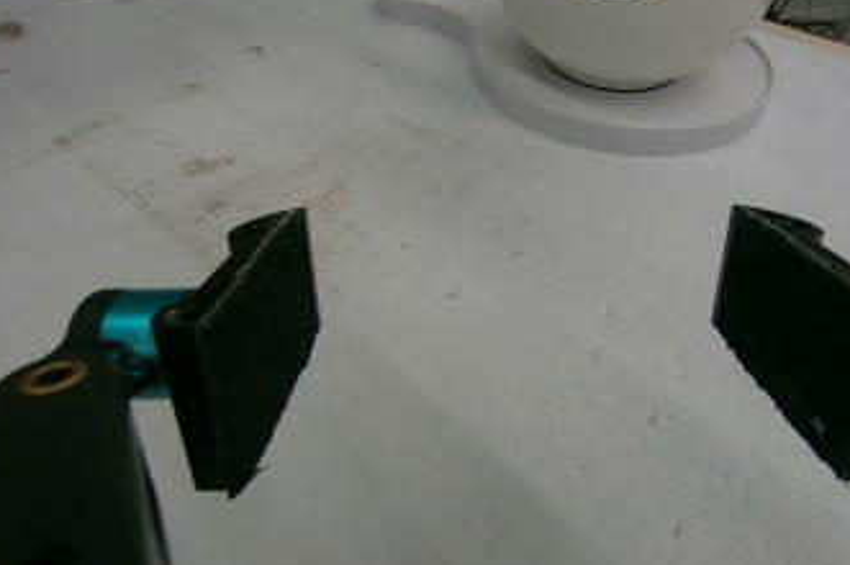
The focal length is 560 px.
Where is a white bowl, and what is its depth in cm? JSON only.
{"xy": [625, 42], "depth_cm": 24.3}
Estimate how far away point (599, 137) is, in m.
0.27
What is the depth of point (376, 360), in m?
0.18
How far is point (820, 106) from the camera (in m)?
0.31
